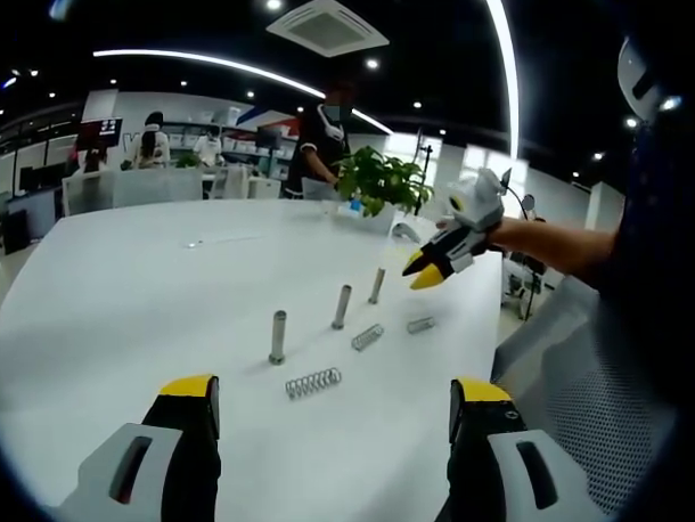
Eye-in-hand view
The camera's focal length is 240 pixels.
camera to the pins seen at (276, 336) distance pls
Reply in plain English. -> Its depth is about 21 centimeters.
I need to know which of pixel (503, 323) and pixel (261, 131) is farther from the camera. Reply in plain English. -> Probably pixel (261, 131).
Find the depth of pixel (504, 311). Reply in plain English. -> Pixel (504, 311) sits about 267 centimeters away.
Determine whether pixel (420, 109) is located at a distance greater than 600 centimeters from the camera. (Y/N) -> N
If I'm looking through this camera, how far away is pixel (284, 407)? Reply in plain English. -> About 17 centimeters.
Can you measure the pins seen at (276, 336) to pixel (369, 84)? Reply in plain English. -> approx 460 centimeters
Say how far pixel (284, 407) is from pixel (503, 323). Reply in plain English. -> They're about 295 centimeters apart.
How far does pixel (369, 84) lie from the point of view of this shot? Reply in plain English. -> Roughly 346 centimeters.
